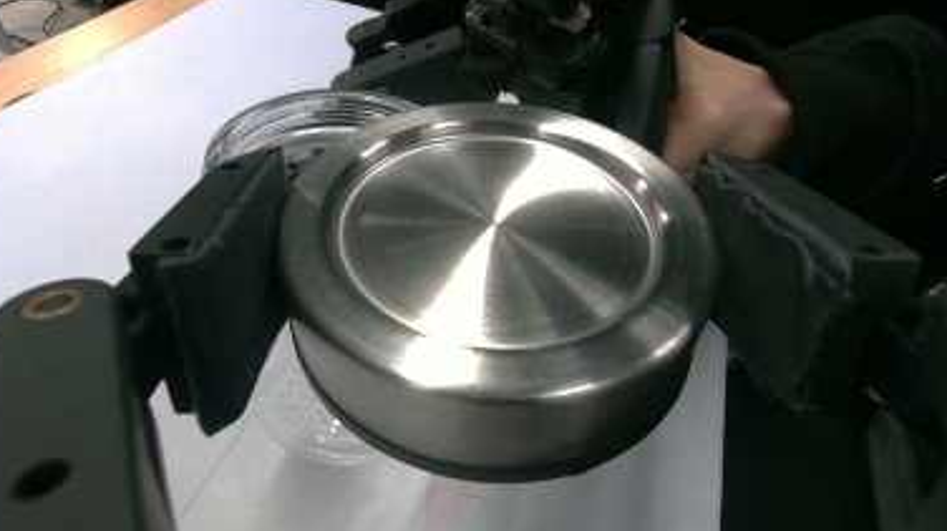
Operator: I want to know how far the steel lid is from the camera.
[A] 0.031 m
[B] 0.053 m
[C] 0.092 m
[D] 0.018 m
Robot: [C]
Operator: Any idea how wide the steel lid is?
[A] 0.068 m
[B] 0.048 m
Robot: [A]
